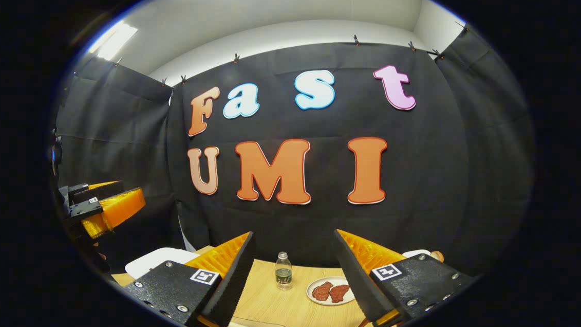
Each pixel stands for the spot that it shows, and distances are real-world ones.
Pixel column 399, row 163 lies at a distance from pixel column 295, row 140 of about 18 inches.
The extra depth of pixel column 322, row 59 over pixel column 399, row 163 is 4 inches.
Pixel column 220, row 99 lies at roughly 31 inches from the camera.
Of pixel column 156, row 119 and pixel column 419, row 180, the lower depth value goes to pixel column 419, row 180.
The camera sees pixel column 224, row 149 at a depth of 31 inches.
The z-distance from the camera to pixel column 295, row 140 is 27 inches.
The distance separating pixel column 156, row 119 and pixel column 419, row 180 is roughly 61 inches.
